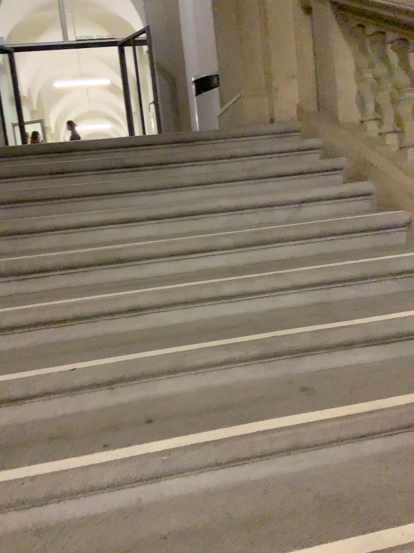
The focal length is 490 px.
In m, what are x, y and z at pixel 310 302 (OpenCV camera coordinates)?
(0.41, 0.10, 1.97)

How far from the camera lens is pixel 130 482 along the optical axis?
1320 millimetres

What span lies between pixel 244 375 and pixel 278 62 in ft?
8.66

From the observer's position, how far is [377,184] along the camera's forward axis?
263 cm

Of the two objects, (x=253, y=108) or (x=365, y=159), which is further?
(x=253, y=108)

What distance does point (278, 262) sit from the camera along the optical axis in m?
2.14

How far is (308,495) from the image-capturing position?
1283 mm

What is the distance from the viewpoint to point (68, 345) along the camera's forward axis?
1.74 metres

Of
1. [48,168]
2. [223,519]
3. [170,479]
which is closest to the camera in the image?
[223,519]

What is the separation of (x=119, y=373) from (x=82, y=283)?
0.56 m

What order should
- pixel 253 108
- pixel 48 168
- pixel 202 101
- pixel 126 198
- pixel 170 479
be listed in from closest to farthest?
pixel 170 479, pixel 126 198, pixel 48 168, pixel 253 108, pixel 202 101

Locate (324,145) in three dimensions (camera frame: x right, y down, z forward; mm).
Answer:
(754, -841, 3139)

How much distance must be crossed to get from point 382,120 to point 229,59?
148 centimetres

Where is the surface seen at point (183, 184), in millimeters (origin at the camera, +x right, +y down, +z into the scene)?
(-129, -512, 2727)

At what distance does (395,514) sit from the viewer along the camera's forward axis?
1.18 metres

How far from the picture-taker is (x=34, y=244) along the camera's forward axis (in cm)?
227

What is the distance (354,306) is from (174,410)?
839 mm

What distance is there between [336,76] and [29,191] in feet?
6.63

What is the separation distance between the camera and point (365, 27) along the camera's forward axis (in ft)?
9.14

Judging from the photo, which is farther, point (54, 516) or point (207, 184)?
point (207, 184)

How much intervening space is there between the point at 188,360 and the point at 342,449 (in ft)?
1.79

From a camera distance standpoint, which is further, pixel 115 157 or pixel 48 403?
pixel 115 157

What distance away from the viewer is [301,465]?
1382mm
